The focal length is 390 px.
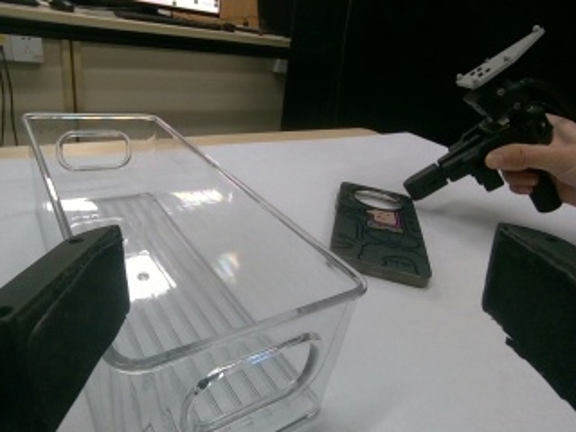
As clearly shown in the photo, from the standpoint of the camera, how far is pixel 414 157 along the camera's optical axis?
618 mm

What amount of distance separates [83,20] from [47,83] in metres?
0.248

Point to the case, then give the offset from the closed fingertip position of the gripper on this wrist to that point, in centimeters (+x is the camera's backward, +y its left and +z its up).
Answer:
[384, 233], offset (-22.6, -7.9, -0.7)

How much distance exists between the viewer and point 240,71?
1811 mm

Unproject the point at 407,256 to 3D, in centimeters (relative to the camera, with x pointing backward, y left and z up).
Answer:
(-31.1, -9.3, -3.2)

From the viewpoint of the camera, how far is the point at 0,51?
45.07 inches

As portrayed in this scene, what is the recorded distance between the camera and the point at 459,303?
0.944ft

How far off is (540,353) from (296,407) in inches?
4.93

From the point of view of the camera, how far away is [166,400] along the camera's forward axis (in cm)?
11.7

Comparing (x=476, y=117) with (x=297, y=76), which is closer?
(x=476, y=117)

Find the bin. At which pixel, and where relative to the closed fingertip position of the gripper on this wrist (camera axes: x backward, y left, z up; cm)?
[182, 261], offset (-15.9, 7.8, -2.5)

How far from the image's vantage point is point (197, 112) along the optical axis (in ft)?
5.721

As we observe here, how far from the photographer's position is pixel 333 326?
15.3 cm

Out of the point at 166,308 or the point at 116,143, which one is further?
the point at 116,143

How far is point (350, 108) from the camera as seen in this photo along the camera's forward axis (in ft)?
5.661

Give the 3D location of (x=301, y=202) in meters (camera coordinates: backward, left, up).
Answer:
(-0.399, -0.013, 0.014)

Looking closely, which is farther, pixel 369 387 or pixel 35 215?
pixel 35 215

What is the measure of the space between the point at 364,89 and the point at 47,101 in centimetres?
122.5

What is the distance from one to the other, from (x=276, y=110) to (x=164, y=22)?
68.0cm
